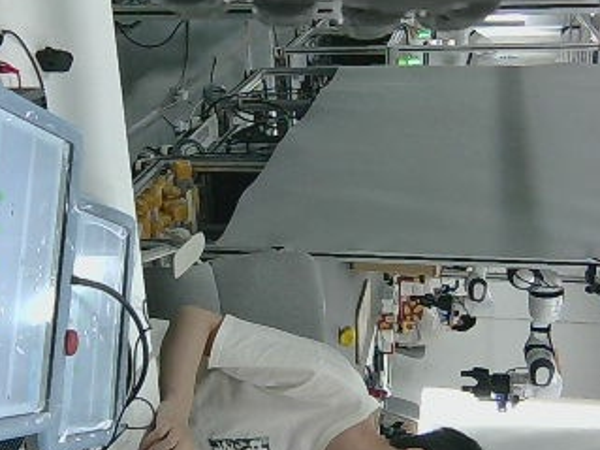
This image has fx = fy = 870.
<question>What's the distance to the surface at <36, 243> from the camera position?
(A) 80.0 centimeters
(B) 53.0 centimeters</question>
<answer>A</answer>
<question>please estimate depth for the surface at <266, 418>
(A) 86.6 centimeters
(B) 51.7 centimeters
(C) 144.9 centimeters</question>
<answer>C</answer>
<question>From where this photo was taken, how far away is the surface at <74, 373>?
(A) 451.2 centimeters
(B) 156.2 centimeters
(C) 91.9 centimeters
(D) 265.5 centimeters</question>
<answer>C</answer>
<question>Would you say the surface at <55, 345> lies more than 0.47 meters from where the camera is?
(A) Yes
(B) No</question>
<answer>A</answer>
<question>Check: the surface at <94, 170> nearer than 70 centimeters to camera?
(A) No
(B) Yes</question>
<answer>A</answer>
